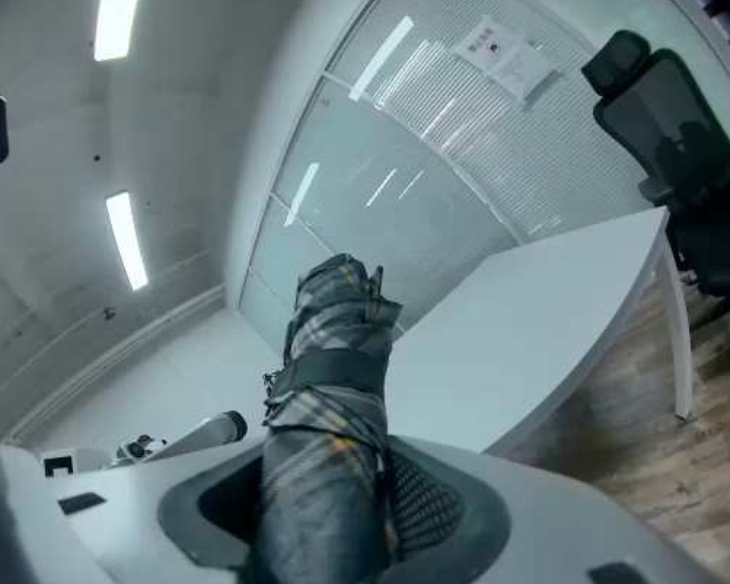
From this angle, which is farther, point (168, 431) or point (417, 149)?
point (168, 431)

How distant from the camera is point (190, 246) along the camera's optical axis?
2.554 metres

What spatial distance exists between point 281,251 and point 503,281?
1.874 metres

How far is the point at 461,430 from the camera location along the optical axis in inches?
14.21

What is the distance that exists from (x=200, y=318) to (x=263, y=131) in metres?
2.547

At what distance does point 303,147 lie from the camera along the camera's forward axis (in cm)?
150.4

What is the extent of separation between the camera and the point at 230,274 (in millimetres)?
2583

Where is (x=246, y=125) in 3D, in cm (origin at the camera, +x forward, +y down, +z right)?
(157.2, -151.0, -98.4)

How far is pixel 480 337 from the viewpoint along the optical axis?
61.2 cm

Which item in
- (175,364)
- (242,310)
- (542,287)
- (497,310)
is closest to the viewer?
(542,287)

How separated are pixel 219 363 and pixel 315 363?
318.3cm

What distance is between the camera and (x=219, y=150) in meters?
1.802

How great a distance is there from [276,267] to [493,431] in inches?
89.06

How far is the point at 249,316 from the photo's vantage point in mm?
2879

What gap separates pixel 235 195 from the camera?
78.07 inches

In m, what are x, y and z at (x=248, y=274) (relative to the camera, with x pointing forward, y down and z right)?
(2.469, -0.240, -1.412)

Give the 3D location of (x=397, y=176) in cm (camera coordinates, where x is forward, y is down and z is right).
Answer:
(133.9, -72.7, 21.0)

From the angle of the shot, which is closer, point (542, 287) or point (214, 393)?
point (542, 287)

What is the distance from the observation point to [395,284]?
1672 millimetres

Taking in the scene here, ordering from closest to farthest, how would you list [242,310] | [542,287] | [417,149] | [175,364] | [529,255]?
1. [542,287]
2. [529,255]
3. [417,149]
4. [175,364]
5. [242,310]

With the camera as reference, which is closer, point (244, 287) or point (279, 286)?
point (279, 286)

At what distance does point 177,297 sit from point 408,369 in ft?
10.902

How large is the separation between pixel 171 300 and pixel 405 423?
343.3 centimetres
